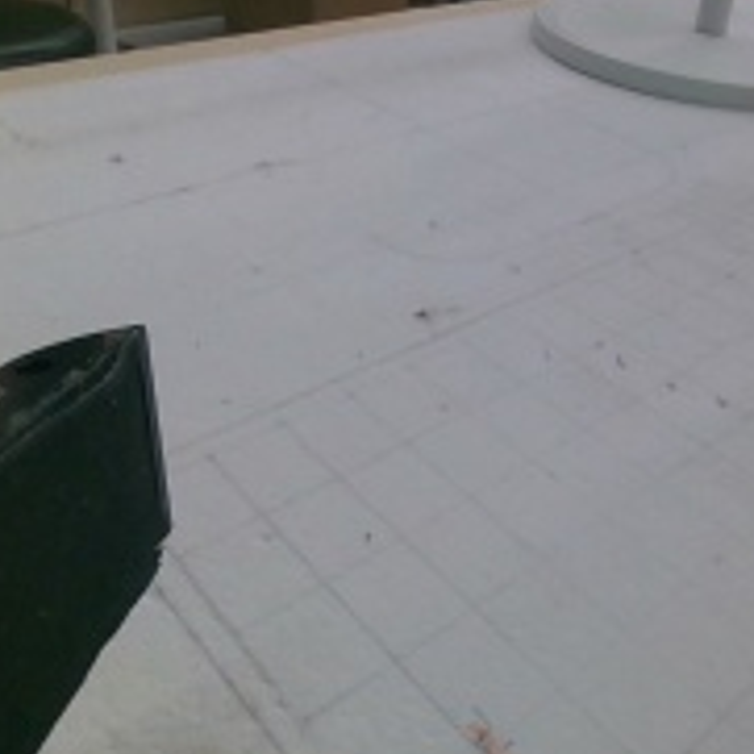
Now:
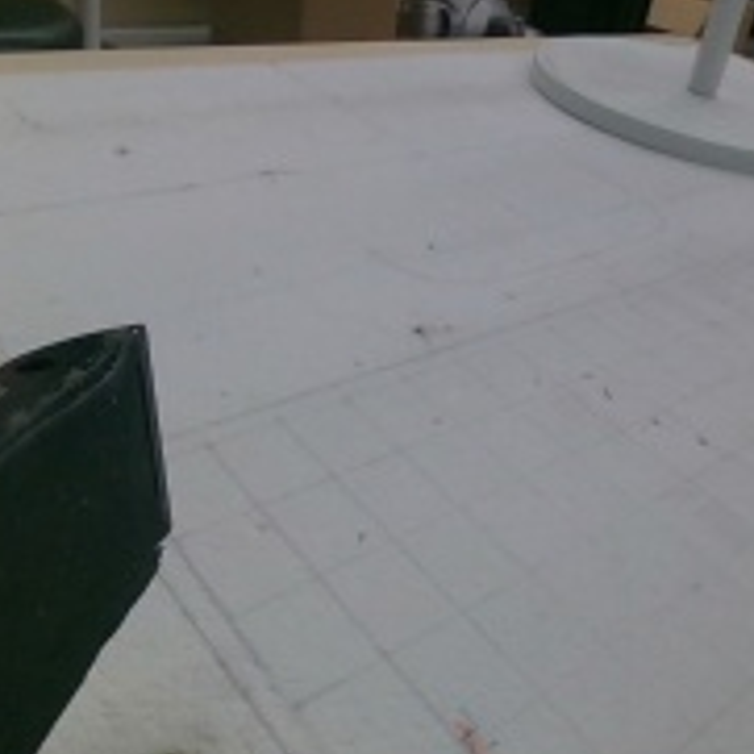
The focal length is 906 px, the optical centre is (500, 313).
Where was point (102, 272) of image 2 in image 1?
[99, 287]
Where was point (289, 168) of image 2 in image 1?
[286, 158]
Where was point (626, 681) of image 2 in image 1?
[647, 665]
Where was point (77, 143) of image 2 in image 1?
[71, 156]
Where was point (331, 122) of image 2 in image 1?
[327, 106]
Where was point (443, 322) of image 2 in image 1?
[448, 303]
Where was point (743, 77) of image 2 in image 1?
out of view
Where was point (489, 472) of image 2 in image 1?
[498, 457]
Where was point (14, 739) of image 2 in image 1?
on the gripper
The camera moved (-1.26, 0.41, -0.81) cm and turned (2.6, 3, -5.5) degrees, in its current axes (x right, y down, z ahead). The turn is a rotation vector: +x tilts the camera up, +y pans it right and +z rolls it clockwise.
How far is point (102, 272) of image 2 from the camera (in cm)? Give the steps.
Same point in image 1: (99, 287)
Lens distortion: small
Without the rotation = (99, 287) rotated by (-2.6, -3, 5.5) degrees = (44, 286)
Shift in x = 44 - 102 = -58 px
Pixels from centre = 44 - 500 = -456 px
Depth = (focal length · move right - pixels from centre · move ahead) / shift = (906 · (-1.26) - (-456) · (-0.81)) / (-58) = (-1141.56 - 369.36) / (-58) = -1510.92 / (-58) = 26.1 cm
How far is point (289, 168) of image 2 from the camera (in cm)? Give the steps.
Same point in image 1: (286, 158)
Lens distortion: small
Without the rotation = (286, 158) rotated by (-2.6, -3, 5.5) degrees = (251, 176)
Shift in x = 251 - 289 = -38 px
Pixels from centre = 251 - 500 = -249 px
Depth = (focal length · move right - pixels from centre · move ahead) / shift = (906 · (-1.26) - (-249) · (-0.81)) / (-38) = (-1141.56 - 201.69) / (-38) = -1343.25 / (-38) = 35.3 cm
